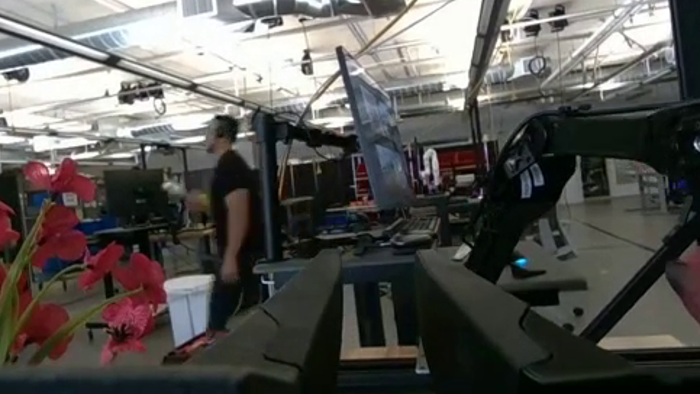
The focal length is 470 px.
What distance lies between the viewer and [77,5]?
3.78 meters

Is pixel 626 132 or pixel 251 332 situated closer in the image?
pixel 251 332

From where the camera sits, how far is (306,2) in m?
3.65

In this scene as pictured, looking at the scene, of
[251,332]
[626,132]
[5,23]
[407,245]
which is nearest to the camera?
[251,332]

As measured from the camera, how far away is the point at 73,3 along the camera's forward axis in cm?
377.1

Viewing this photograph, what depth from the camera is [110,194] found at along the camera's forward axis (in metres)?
3.88

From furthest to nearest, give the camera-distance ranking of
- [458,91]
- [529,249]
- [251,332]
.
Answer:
[458,91]
[529,249]
[251,332]

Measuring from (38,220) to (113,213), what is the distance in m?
4.08

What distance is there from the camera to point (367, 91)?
1350 millimetres

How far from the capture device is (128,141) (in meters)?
5.13

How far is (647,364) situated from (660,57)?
5.55 metres

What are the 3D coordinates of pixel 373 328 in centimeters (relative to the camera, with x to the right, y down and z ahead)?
(12.1, 69.6, 251.2)

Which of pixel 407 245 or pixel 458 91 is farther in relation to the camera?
pixel 458 91

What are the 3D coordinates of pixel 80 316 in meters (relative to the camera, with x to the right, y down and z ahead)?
(-0.147, 0.065, 0.251)

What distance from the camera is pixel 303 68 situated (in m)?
5.21

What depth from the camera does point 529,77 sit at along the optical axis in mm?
5310

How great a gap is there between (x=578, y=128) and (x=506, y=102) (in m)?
5.27

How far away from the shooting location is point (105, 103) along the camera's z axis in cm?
512.3

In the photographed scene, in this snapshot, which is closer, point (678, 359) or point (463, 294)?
point (463, 294)

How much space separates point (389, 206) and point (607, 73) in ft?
16.62

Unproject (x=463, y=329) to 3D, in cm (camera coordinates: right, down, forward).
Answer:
(1.9, 2.2, 7.8)

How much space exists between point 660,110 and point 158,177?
14.453 ft

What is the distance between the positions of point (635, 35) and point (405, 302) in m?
5.22
